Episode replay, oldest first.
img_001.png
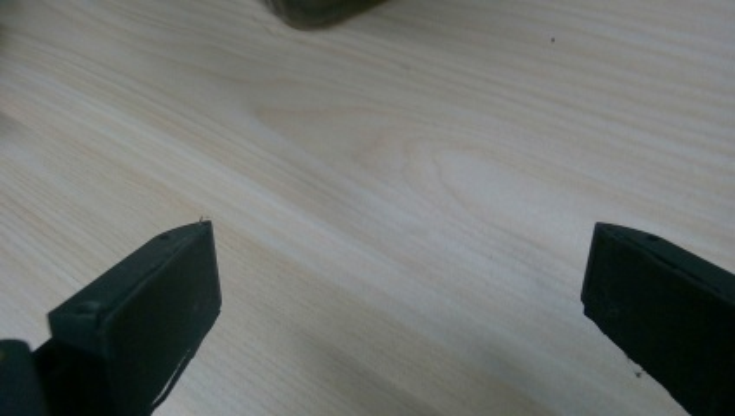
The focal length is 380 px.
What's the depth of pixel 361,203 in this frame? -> roughly 15.1 cm
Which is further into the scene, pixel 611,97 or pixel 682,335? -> pixel 611,97
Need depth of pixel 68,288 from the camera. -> roughly 14.4 cm
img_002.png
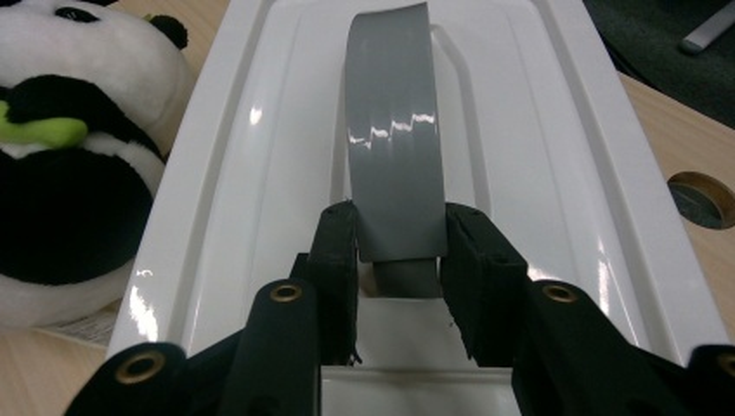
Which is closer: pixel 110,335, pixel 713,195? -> pixel 110,335
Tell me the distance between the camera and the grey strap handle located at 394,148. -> roughly 10.2 cm
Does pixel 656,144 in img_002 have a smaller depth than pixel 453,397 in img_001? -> no
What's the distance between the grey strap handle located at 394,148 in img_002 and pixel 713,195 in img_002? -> roughly 31.7 cm
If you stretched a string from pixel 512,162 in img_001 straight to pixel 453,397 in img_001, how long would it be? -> roughly 9.2 cm
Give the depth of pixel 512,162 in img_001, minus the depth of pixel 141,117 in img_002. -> -8.3 cm
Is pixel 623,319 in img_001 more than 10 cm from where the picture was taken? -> no
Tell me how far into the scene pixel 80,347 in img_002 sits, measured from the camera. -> roughly 23.0 cm
